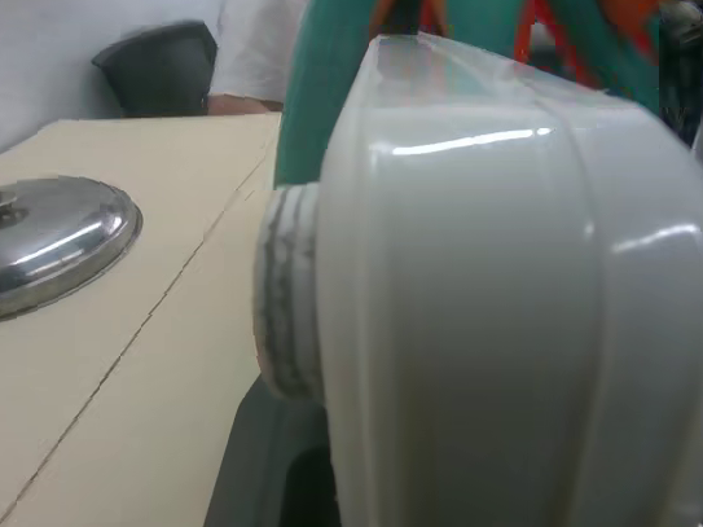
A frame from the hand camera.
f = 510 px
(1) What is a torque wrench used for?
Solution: A torque wrench is used to tighten bolts to a set amount of torque.
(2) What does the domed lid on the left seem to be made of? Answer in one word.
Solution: Metal
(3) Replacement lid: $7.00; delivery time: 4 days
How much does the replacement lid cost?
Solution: It costs $7.00
(4) At what distance from the camera does the spot at pixel (x=48, y=123) appear?
Solution: ~78.0 cm
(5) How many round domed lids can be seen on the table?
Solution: There is one round domed lid.
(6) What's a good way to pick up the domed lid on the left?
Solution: Lift it by its top knob
(7) What is the distance between the camera and the spot at pixel (x=500, y=475)?
Solution: ~5.1 cm
